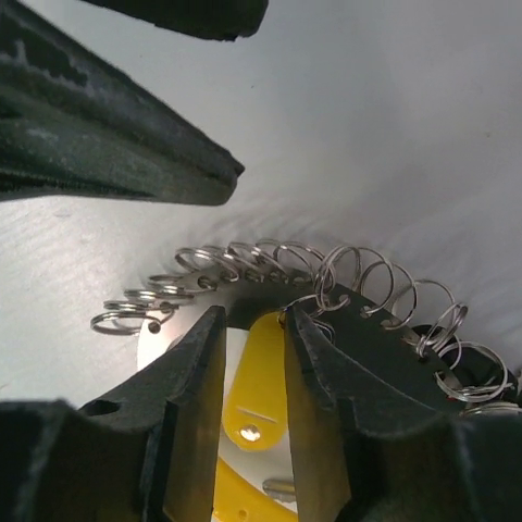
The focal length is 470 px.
(1) How far would the fingers have to move in a straight line to touch the yellow-capped key seen at (257,397)? Answer in a sentence.
Solution: The yellow-capped key seen at (257,397) lies roughly 1.1 in from the fingertips.
